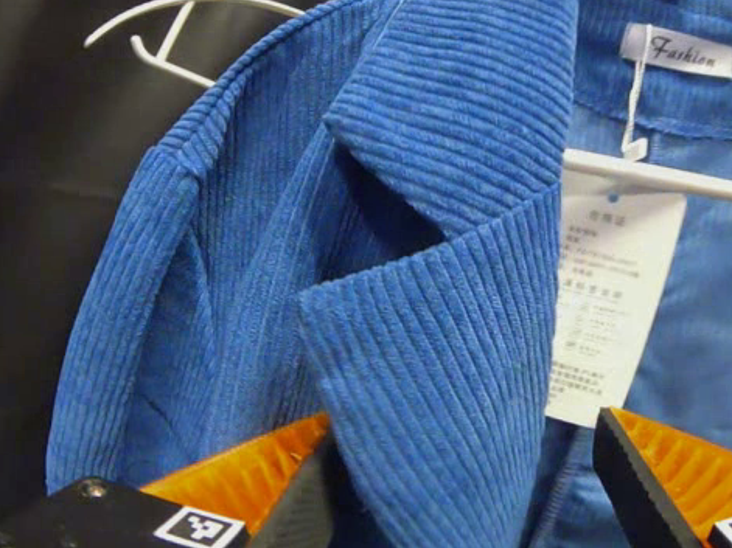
> depth from camera for the paper tag
15.2 cm
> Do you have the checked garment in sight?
nope
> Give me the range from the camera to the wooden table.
I can't spot any wooden table.
